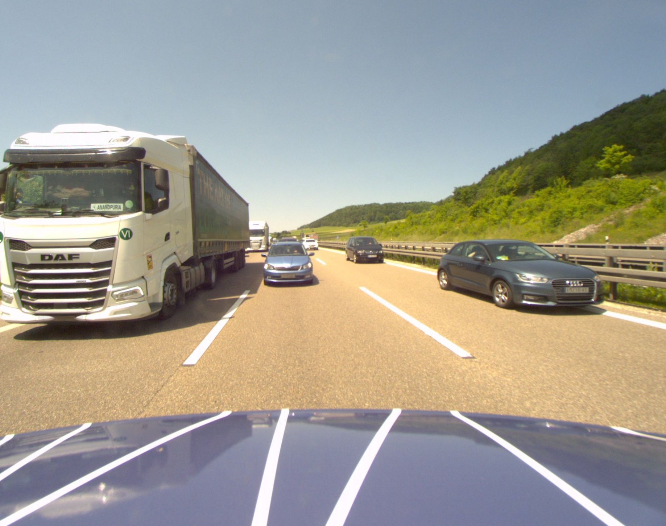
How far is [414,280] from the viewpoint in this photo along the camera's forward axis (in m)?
13.0

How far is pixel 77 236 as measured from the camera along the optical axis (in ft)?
15.0

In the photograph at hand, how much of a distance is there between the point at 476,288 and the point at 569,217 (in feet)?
143

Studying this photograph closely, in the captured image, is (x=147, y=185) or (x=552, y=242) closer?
(x=147, y=185)

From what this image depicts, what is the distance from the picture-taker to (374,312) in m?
7.72

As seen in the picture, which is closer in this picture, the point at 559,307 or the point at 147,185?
the point at 147,185

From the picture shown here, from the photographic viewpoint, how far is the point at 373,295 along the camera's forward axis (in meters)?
9.70

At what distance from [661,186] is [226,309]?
51.6m

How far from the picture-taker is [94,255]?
15.1ft

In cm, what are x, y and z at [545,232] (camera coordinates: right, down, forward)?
(2503, -383, 4416)

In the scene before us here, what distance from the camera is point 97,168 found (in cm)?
455

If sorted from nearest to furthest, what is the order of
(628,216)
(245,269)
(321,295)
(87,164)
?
(87,164) < (321,295) < (245,269) < (628,216)

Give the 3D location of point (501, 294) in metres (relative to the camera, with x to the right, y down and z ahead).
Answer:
(3.34, 0.63, 7.38)

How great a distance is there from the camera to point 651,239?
3181 cm

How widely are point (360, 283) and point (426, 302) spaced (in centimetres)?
393

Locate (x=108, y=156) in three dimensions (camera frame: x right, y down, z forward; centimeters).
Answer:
(-365, -172, 478)

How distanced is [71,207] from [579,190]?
2293 inches

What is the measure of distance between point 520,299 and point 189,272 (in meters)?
7.40

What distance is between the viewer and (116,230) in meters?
4.71

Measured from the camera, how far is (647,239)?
3185 cm

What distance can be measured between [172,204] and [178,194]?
0.52 meters

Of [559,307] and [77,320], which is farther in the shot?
[559,307]

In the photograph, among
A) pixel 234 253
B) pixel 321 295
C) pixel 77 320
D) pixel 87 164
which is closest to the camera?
pixel 77 320
